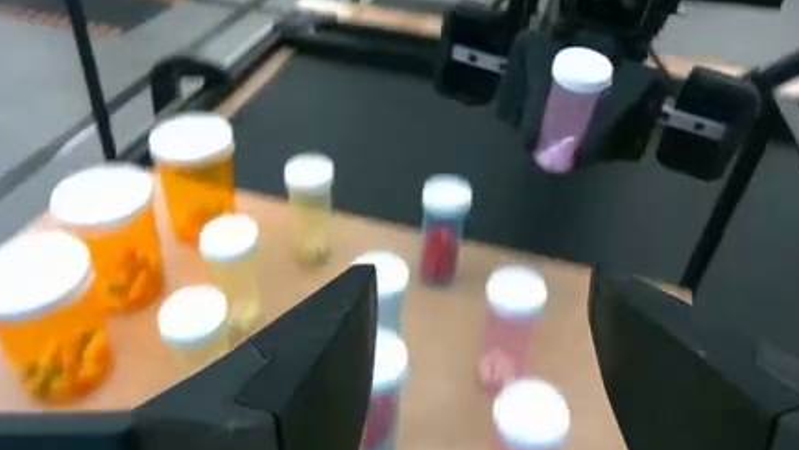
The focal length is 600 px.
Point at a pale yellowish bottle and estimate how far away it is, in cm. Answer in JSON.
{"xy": [231, 229], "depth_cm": 28.5}
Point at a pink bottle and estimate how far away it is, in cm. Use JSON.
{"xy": [584, 69], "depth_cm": 26.9}
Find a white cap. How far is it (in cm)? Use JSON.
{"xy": [30, 275], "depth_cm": 24.8}
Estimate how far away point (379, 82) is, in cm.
66.1
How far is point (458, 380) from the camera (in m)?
0.31
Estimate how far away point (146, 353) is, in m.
0.30
